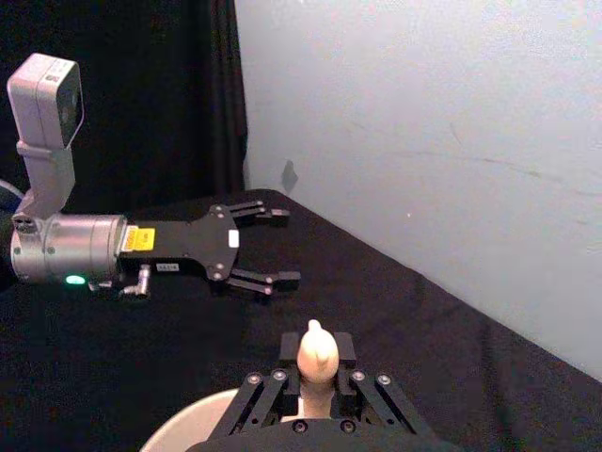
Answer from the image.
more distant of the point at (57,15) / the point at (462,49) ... The point at (57,15).
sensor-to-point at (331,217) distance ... 68.7 cm.
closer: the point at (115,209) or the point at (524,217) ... The point at (524,217).
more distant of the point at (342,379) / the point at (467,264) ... The point at (467,264).
